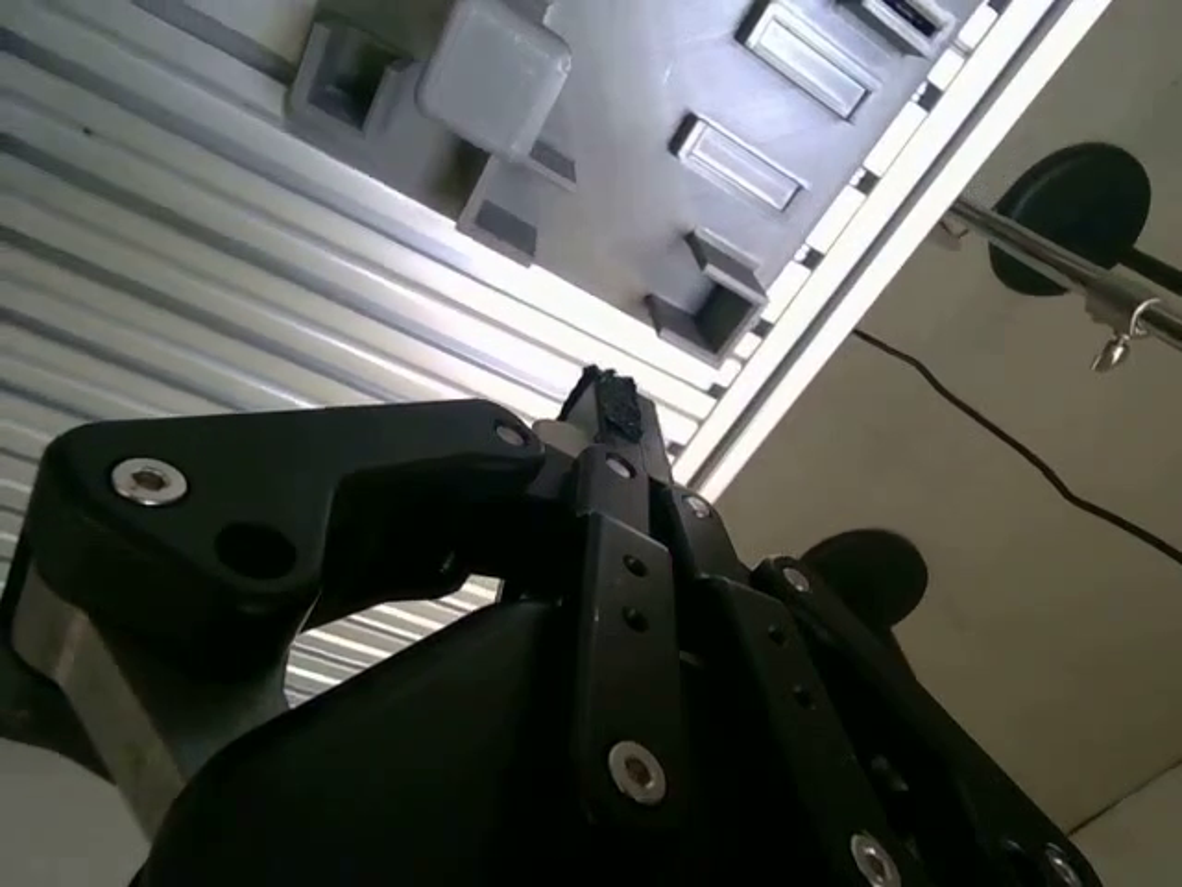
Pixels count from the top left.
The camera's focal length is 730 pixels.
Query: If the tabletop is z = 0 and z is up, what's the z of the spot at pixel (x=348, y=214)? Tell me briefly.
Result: Its height is 0 mm.
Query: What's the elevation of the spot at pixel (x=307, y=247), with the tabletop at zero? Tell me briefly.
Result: Its height is 0 mm.
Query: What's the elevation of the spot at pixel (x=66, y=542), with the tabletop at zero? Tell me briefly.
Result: It's 268 mm up.
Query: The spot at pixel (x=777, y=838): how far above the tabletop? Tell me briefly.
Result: It's 283 mm up.
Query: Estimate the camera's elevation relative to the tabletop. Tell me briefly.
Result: It's 318 mm up.
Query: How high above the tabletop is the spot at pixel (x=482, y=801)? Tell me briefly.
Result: It's 283 mm up.
